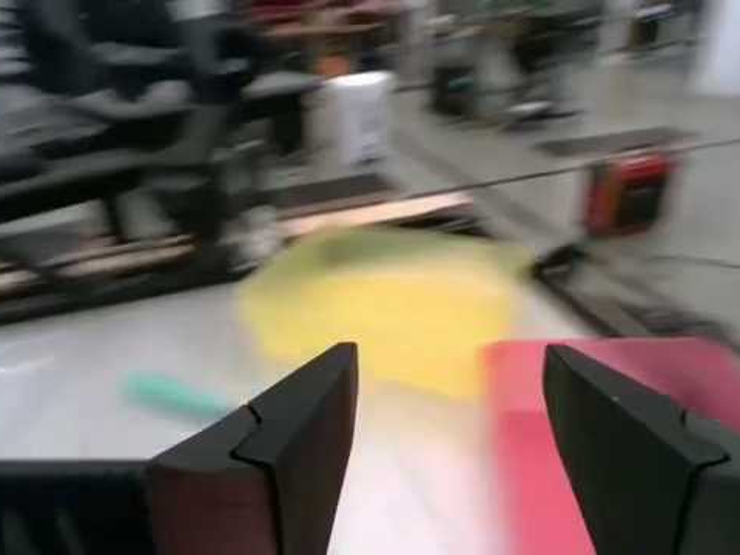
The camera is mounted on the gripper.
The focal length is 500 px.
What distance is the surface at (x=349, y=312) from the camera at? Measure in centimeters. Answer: 56.8 centimeters.
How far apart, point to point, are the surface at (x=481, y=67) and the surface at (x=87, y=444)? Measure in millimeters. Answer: 5026 millimeters.
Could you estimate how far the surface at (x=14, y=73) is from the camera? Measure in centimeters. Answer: 33.5 centimeters.
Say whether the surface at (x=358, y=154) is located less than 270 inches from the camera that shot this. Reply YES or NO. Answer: YES.
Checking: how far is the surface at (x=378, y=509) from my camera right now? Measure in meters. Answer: 0.350 meters.
